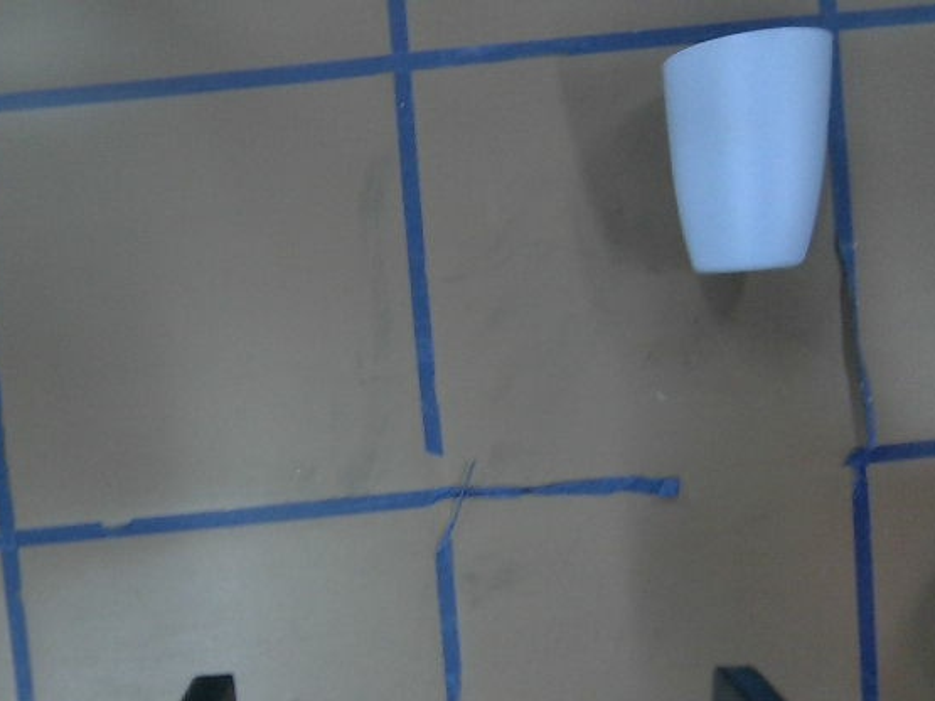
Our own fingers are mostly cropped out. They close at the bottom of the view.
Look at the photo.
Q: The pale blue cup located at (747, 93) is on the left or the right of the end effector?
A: right
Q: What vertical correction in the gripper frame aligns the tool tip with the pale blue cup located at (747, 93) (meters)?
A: 0.181 up
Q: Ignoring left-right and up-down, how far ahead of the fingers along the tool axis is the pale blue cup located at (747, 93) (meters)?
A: 0.224
